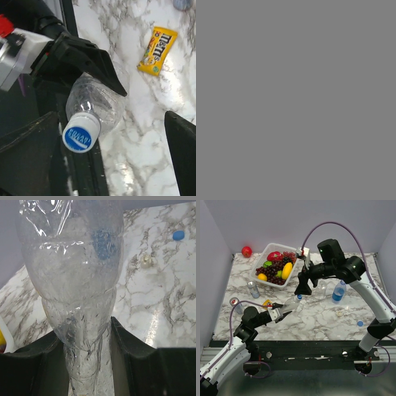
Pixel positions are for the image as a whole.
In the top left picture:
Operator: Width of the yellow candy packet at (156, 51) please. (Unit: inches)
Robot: 2.0
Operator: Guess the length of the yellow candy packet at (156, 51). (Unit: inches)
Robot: 5.1
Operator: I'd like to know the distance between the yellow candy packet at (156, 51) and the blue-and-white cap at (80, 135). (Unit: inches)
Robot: 14.8
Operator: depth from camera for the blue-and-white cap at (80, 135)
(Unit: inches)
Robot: 6.6
